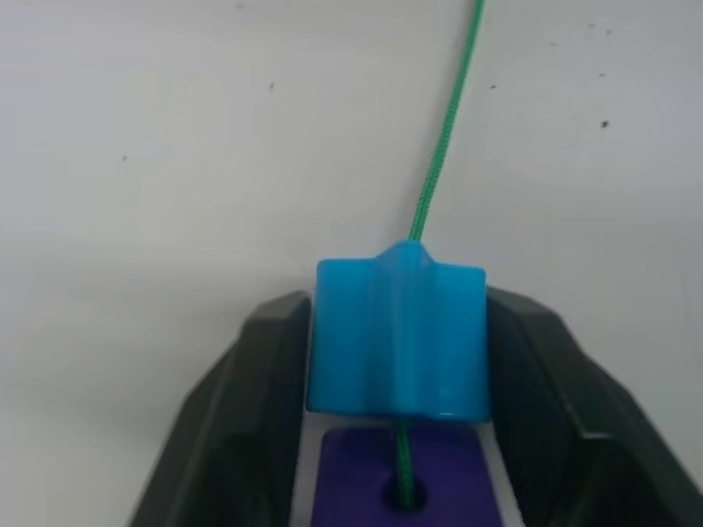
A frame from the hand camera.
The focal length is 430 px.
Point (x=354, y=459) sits 0.085 m from the camera.
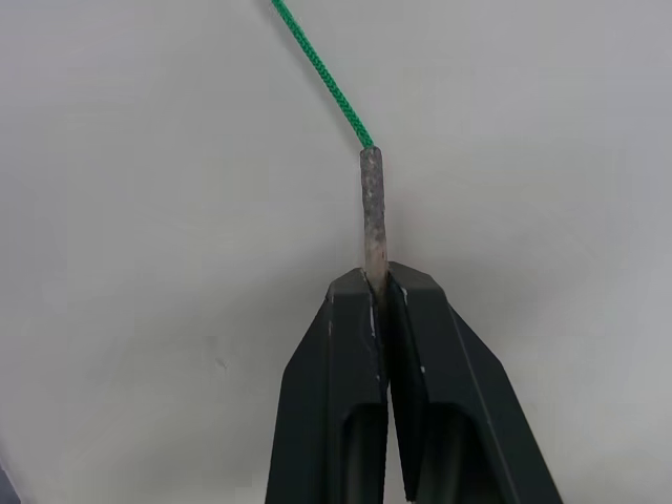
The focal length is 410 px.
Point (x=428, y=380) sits 0.061 m from the camera.
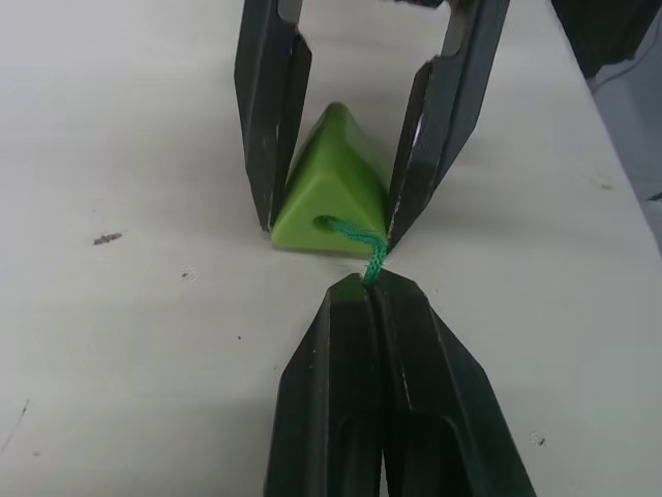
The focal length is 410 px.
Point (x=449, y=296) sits 0.105 m from the camera.
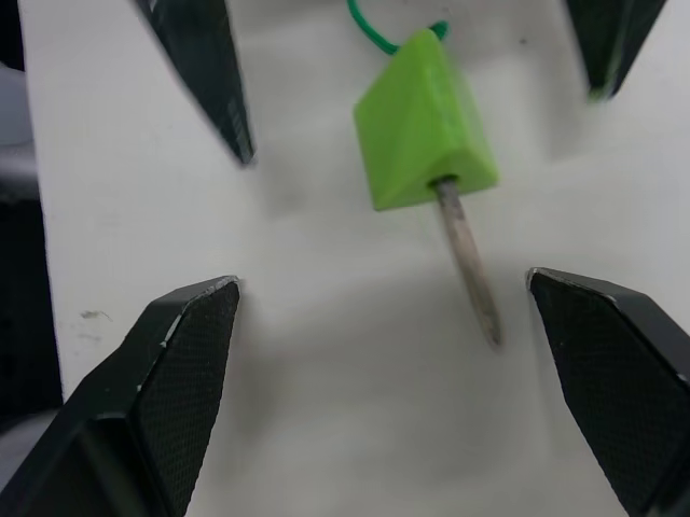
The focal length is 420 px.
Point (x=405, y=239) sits 0.107 m from the camera.
